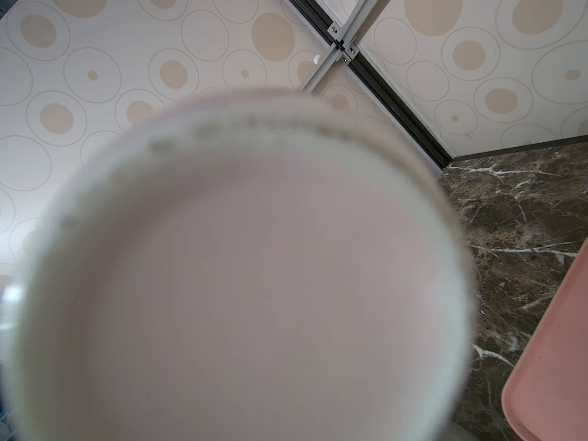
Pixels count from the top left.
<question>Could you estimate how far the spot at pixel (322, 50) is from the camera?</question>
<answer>about 24.6 inches</answer>
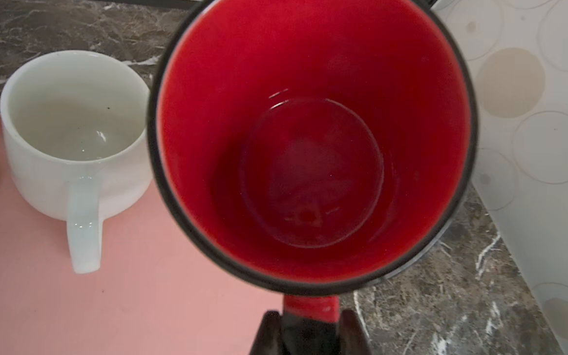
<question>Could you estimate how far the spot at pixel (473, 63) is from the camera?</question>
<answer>about 21.0 inches</answer>
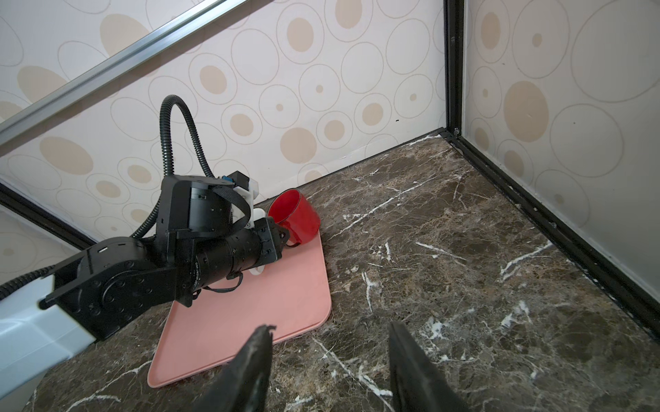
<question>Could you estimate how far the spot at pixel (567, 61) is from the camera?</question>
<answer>about 12.5 inches</answer>
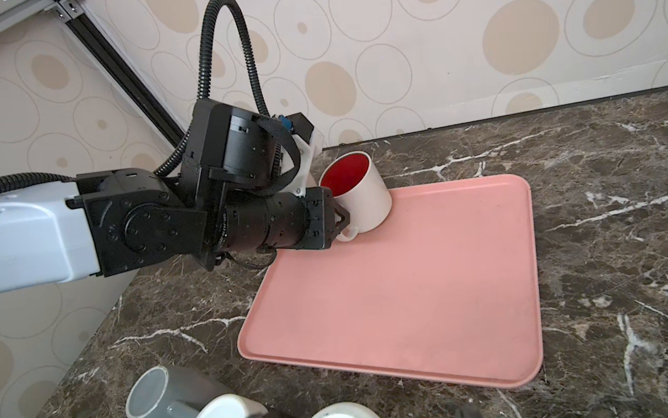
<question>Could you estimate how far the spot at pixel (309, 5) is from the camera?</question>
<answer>about 23.6 inches</answer>
